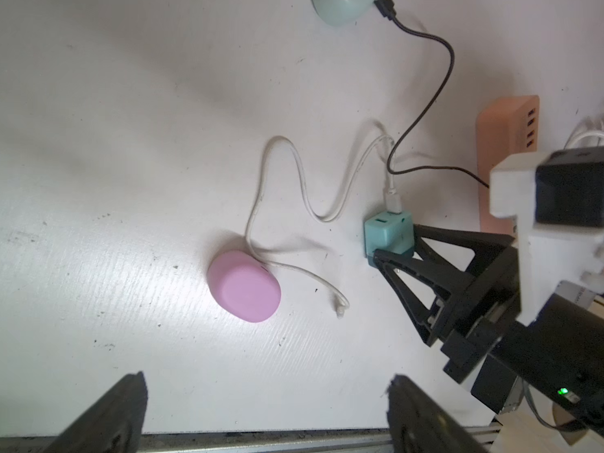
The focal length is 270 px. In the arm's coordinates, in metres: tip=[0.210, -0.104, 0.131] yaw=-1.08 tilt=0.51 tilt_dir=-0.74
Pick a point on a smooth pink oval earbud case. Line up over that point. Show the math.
Smooth pink oval earbud case: pixel (244, 286)
Going straight down, the gripper lands at: (188, 261)
Error right in the image: about 0.032 m
Error up in the image: about -0.015 m
Image right, in the arm's axes = (cos(yaw), sin(yaw)) = (cos(-1.08), sin(-1.08)) = (0.471, -0.882)
Image up, in the arm's axes = (-sin(yaw), cos(yaw)) = (0.882, 0.471)
Move = error right * image right + error up * image up = 0.032 * (0.471, -0.882) + (-0.015) * (0.882, 0.471) = (0.002, -0.035) m
Goal = tip + move = (0.210, -0.104) + (0.002, -0.035) = (0.212, -0.139) m
Distance to move = sqrt(0.002^2 + (-0.035)^2) = 0.035 m
Lined up already (within 0.02 m)? 0.035 >= 0.02, so no
